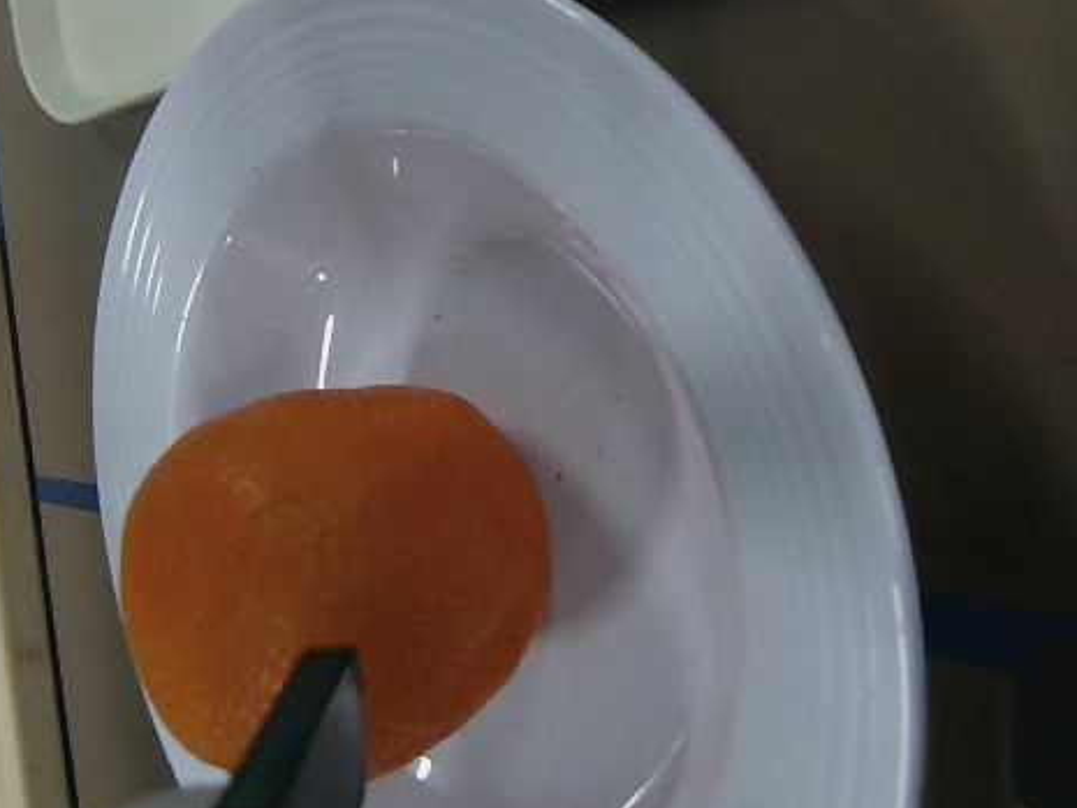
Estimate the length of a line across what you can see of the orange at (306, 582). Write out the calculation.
Real span ~ 7.5 cm
Endpoints: (121, 582), (550, 582)
Span in the image = 550 - 121 = 429 px
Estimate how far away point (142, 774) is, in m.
0.357
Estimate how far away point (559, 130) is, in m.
0.170
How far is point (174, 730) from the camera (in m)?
0.178
